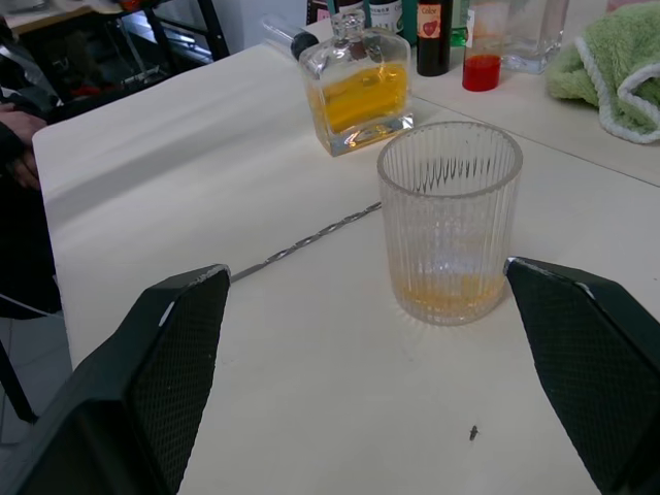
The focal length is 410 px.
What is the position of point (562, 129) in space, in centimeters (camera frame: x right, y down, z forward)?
(20.3, -9.8, 35.0)

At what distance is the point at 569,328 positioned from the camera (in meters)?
0.077

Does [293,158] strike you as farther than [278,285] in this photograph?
Yes

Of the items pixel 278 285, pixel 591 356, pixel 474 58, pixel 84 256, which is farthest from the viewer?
pixel 474 58

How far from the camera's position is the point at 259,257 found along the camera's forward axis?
0.300 metres

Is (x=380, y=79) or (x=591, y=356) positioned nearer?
(x=591, y=356)

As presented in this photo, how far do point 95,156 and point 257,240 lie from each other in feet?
0.946

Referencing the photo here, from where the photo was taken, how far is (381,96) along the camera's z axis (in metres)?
0.368

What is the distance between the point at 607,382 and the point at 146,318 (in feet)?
0.257

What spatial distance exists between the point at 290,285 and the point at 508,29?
1.124ft

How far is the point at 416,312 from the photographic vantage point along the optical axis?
0.237 m

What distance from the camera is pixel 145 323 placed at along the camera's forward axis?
0.067 meters

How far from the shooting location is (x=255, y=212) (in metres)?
0.343

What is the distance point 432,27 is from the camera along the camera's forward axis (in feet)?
1.446

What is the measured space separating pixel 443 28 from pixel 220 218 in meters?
0.320

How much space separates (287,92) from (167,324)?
48.9 cm

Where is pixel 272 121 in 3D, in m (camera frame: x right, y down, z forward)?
(-0.064, -0.138, 0.462)

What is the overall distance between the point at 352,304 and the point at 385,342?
35mm

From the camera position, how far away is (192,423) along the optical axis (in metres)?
0.076

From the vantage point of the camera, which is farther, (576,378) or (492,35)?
(492,35)

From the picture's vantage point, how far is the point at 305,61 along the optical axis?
1.184 feet

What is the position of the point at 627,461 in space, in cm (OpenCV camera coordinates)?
(4.8, 3.5, 6.4)

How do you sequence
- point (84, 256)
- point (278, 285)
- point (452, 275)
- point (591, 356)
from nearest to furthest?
point (591, 356) < point (452, 275) < point (278, 285) < point (84, 256)
